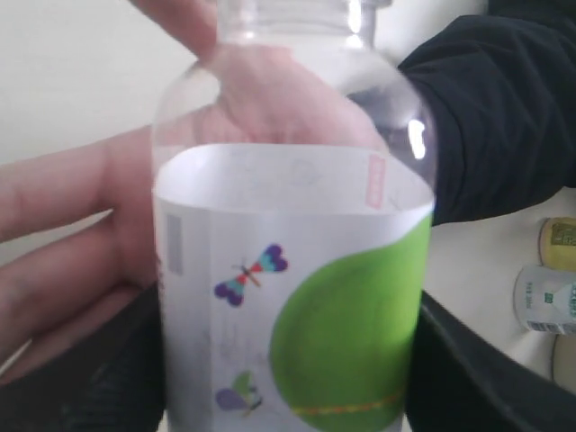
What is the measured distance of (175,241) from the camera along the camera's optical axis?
3.25 inches

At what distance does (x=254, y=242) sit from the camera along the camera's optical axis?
0.255 feet

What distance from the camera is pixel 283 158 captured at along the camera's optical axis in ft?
0.257

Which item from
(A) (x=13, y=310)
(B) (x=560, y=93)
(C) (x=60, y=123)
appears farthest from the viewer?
(B) (x=560, y=93)

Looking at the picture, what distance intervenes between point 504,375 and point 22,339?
0.106m

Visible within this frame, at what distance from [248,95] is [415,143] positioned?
3.4 cm

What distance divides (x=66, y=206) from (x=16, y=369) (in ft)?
0.135

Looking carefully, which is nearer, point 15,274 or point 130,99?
point 15,274

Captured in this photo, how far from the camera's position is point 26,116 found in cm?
19.6

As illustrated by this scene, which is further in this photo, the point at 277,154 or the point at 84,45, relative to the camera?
the point at 84,45

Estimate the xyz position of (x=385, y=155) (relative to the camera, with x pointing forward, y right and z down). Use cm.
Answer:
(8.3, 1.9, -0.8)

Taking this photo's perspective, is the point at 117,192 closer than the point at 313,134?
No

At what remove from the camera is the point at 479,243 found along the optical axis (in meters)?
0.405

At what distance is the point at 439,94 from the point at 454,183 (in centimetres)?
5.0

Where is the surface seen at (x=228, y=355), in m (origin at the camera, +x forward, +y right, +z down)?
(0.083, -0.011, 0.030)

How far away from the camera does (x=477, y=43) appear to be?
10.48 inches

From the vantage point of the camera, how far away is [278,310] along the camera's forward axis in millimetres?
80

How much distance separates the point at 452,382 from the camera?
0.082 m

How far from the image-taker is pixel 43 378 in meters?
0.071

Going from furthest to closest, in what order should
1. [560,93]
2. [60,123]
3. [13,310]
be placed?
[560,93], [60,123], [13,310]

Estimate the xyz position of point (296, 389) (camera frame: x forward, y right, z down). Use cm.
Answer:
(8.4, 0.2, 3.7)

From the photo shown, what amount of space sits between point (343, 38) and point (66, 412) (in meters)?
0.078
